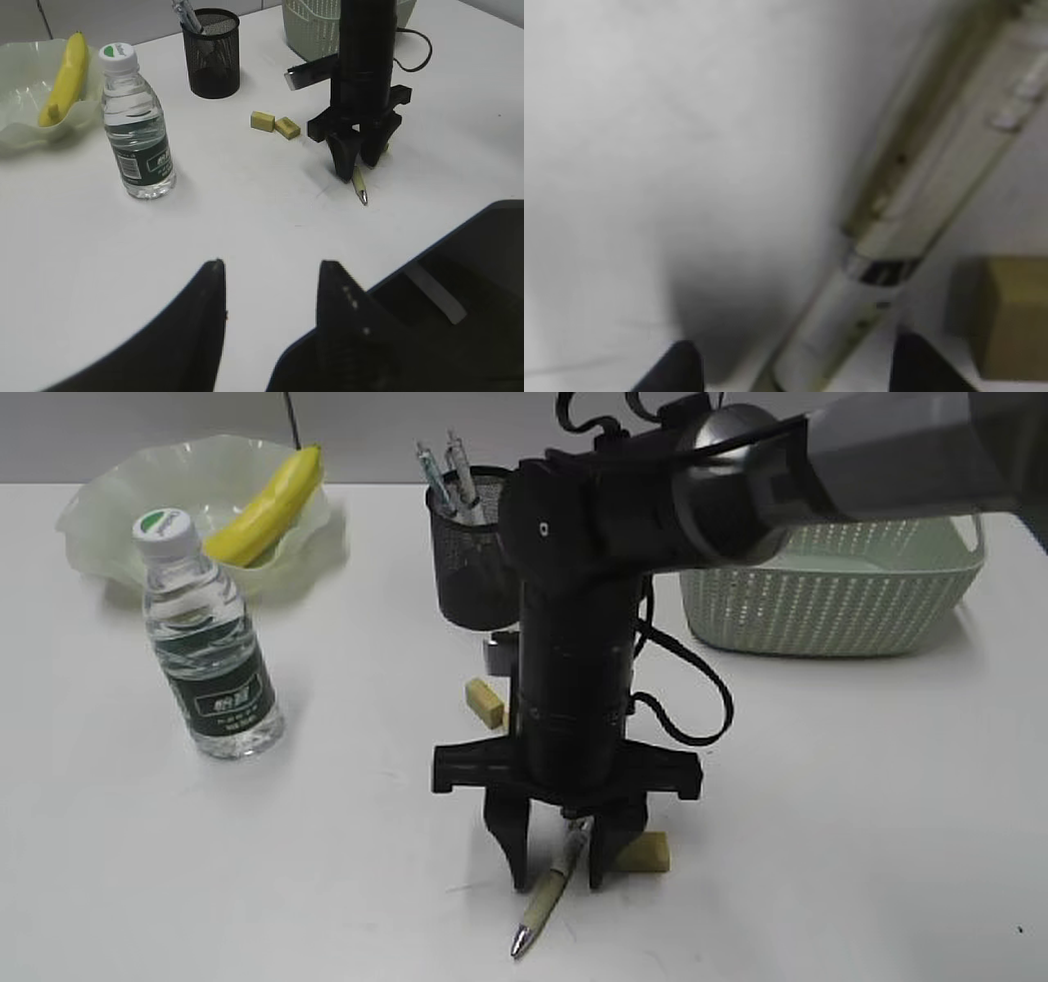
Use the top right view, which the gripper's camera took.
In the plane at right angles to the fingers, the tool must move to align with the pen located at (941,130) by 2.2 centimeters right and 5.5 centimeters up.
